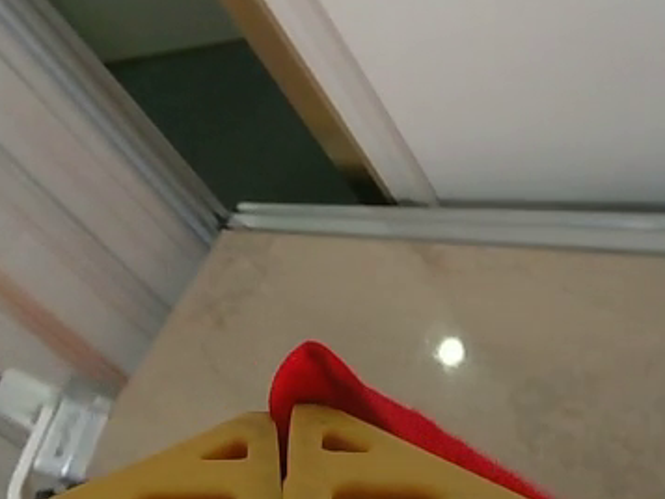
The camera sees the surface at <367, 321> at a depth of 737 millimeters.
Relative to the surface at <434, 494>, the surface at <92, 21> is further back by 3410 millimeters.
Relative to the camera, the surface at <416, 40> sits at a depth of 685 millimeters.
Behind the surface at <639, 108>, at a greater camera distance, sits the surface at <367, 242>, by 171 millimeters.
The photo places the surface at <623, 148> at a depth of 683 millimeters.
